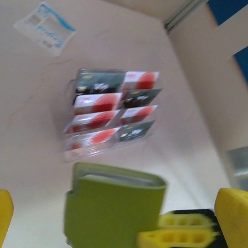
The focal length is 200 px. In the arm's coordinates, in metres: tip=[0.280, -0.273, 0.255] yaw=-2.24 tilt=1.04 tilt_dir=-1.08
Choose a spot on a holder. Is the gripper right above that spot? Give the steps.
Holder: at (112, 207)
Going straight down, the gripper lands at: (14, 217)
Gap right in the image ≈ 0.050 m
Gap up in the image ≈ 0.004 m
Image right, in the arm's axes = (cos(yaw), sin(yaw)) = (cos(-2.24), sin(-2.24)) = (-0.620, -0.784)
Image up, in the arm's axes = (-sin(yaw), cos(yaw)) = (0.784, -0.620)
Move = gap right · image right + gap up · image up = 0.050 · (-0.620, -0.784) + 0.004 · (0.784, -0.620) = (-0.028, -0.042) m
Target = tip + move = (0.280, -0.273) + (-0.028, -0.042) = (0.252, -0.315) m
Length of the move = √((-0.028)² + (-0.042)²) = 0.050 m
Lined up (within 0.02 m)? 0.050 ≥ 0.02, so no
